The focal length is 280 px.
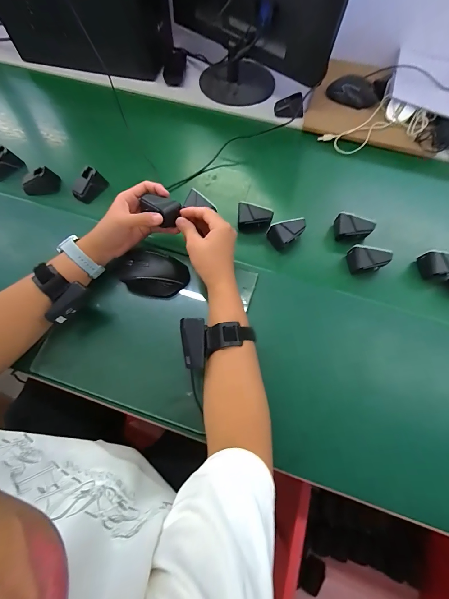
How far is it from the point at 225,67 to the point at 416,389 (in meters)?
0.839

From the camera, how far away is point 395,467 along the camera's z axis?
519 mm

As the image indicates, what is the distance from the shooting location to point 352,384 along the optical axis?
608mm

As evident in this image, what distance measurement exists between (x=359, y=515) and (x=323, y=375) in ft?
1.275

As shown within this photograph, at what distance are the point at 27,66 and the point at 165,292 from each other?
0.822 meters

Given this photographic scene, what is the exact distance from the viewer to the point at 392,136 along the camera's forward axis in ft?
2.058

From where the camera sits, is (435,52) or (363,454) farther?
(435,52)

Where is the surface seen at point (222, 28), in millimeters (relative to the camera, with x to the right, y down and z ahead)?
(-4, -615, 635)

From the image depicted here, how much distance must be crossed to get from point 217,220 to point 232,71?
0.497 m

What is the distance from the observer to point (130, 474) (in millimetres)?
404

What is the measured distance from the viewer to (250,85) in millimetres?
684

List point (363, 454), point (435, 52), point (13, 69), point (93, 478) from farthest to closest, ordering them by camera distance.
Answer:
point (13, 69), point (435, 52), point (363, 454), point (93, 478)

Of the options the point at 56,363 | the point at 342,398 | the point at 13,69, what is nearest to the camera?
the point at 56,363

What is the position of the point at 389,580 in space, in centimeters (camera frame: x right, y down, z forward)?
(39.6, 67.3, 67.1)

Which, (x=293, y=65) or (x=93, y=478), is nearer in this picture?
(x=93, y=478)

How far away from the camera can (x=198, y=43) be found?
0.734 metres

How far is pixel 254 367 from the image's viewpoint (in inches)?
15.20

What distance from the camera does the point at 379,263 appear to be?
0.477m

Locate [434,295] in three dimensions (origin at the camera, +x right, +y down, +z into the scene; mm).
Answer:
(387, -8, 515)

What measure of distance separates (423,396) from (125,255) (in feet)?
2.015

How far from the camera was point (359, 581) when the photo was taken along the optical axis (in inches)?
26.37

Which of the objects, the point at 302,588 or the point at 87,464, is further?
the point at 302,588

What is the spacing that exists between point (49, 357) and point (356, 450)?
60.3cm
